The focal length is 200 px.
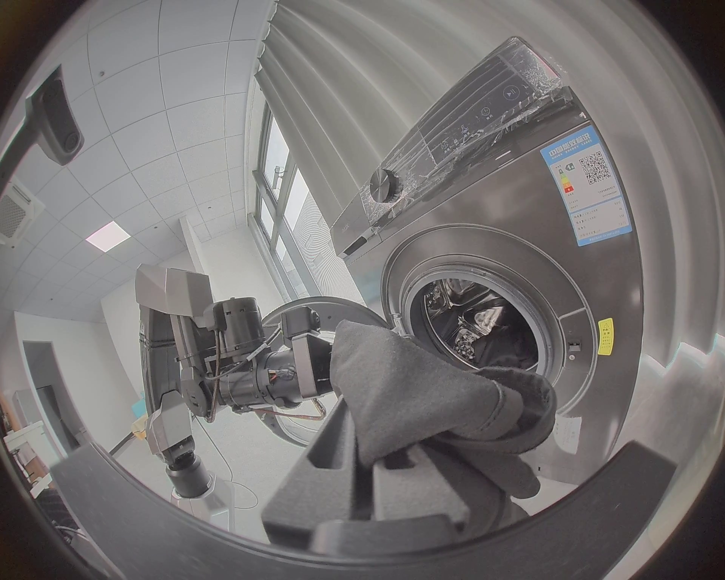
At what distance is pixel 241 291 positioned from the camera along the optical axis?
11.127 ft

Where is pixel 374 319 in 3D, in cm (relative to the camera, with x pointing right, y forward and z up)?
(2.9, 49.1, -7.5)

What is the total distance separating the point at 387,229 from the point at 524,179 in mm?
244

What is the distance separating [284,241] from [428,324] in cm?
275.9

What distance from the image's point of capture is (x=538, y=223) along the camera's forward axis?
0.551ft

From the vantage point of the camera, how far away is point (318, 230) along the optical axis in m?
2.142

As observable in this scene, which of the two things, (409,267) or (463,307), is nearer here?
(409,267)

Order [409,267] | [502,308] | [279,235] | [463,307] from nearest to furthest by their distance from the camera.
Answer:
[409,267], [502,308], [463,307], [279,235]

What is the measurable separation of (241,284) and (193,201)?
1733mm

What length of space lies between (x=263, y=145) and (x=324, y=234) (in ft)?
5.251

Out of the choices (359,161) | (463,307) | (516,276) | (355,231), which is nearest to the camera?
(516,276)

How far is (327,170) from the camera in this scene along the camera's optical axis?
1.023m

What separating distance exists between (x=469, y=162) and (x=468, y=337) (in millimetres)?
582

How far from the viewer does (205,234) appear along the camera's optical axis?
3110mm

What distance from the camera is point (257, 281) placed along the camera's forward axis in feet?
11.646

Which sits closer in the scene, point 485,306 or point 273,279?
point 485,306

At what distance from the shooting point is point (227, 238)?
3444 millimetres

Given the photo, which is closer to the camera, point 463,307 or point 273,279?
point 463,307

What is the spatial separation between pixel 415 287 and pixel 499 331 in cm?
35.9

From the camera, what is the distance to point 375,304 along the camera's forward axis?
1.791 ft

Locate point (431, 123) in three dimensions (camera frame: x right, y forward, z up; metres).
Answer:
(0.091, 0.206, 0.223)

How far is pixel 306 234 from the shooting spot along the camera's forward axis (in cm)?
240.9

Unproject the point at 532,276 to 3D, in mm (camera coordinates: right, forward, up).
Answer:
(217, 203, 17)
